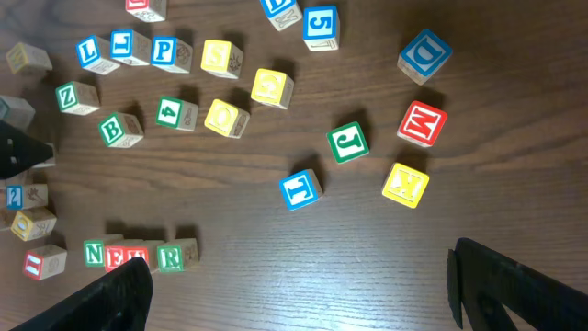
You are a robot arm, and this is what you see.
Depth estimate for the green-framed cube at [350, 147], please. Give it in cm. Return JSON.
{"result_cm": 26.3}

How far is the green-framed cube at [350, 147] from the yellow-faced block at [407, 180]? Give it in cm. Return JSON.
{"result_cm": 5.5}

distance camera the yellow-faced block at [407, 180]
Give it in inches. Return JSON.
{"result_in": 9.8}

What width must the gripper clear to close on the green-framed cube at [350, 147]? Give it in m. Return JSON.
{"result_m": 0.030}

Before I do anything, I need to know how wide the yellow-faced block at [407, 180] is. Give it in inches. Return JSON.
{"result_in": 1.2}

